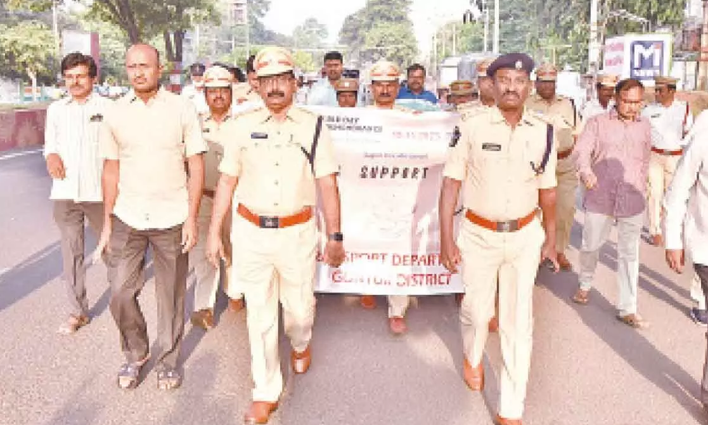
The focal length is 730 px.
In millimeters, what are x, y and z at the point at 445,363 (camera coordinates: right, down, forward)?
(610, 1004, 4861)

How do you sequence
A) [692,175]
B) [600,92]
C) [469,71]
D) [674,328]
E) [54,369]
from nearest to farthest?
[692,175], [54,369], [674,328], [600,92], [469,71]

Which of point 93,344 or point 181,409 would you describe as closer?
point 181,409

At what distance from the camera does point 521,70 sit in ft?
12.2

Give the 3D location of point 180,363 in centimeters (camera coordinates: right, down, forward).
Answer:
(-114, 100, 480)

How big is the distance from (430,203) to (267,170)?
230 cm

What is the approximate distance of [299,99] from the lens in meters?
10.4

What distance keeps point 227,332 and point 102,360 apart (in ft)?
3.17

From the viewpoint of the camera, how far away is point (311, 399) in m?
4.25

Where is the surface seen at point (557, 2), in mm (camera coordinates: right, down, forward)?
(18483, -19091, 66856)

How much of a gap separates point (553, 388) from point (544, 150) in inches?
59.5

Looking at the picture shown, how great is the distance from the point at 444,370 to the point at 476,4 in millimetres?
46430

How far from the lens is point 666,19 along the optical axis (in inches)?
1658

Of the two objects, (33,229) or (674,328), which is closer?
(674,328)

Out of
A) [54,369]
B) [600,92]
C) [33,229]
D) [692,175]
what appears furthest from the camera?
[33,229]

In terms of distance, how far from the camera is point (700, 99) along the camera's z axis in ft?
66.4

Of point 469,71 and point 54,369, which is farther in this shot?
point 469,71

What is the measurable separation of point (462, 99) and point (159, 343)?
441 centimetres

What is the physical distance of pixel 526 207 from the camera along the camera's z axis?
3911 millimetres

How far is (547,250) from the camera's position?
4056 mm

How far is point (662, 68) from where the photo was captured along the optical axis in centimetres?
2128

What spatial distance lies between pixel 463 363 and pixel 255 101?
3366 mm

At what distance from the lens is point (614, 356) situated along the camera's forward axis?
5013 mm
